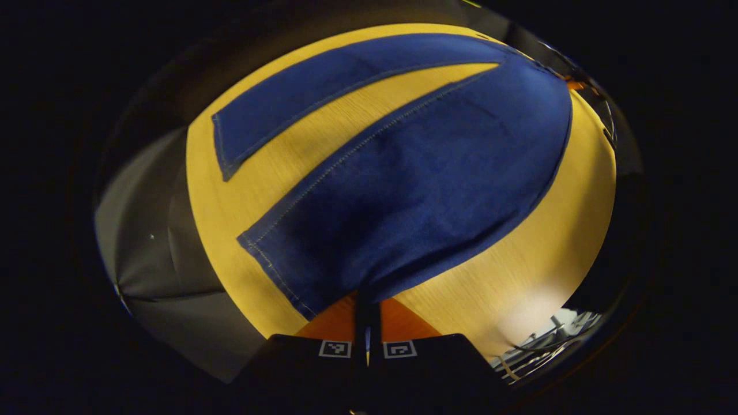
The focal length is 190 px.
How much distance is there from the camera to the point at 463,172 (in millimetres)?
152

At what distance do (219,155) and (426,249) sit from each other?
268 millimetres

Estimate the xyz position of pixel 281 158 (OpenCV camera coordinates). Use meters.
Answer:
(-0.094, -0.061, 0.169)

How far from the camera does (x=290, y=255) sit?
0.15 meters

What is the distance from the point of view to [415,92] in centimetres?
17.4

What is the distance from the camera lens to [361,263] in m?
0.14

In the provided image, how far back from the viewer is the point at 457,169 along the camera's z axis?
0.501ft

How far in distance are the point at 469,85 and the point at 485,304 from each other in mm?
304

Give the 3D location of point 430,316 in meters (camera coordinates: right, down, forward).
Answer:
(0.053, 0.110, 0.140)

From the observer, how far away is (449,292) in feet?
0.47

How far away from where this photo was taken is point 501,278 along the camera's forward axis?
0.460 ft

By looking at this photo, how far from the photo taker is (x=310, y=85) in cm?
17.9

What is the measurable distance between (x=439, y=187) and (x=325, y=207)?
9.8cm

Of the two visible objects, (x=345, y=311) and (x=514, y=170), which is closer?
(x=345, y=311)

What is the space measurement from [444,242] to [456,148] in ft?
0.33

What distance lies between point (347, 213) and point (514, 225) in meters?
0.16

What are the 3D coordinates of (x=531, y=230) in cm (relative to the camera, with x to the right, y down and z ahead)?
(16.8, 2.3, 14.4)

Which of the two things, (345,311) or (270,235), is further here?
(270,235)

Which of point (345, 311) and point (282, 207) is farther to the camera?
point (282, 207)

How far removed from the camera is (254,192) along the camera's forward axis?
165 mm

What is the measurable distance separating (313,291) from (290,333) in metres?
0.08
